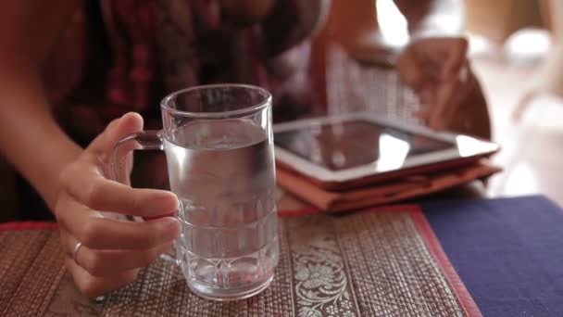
Prompt: what depth is point (215,164) at
Measure in inches. A rough figure will do. Digits only.
Response: 21

Prompt: Which of these is closer to the viewer: point (340,253) or the glass mug @ (218,186)?
Response: glass mug @ (218,186)

Prompt: Please tell me whether the mug handle @ (127,164) or the tablet @ (369,148) is farther from the camera.
Response: tablet

Prompt: How far is the tablet screen @ (357,144) from where the picture was taken in inches? A rough figure will do. Digits only.
Response: 30

Prompt: Point (501,257) — depth in inches? A rough figure will do. Digits only.
Response: 24

Prompt: What's the camera's distance to point (290,257) in inches? A rough figure will do. Digits only.
Response: 25

Prompt: Distance, the glass mug @ (218,186) to the tablet screen @ (357,144) in inches? A rough figure will do. Digits only.
Response: 10

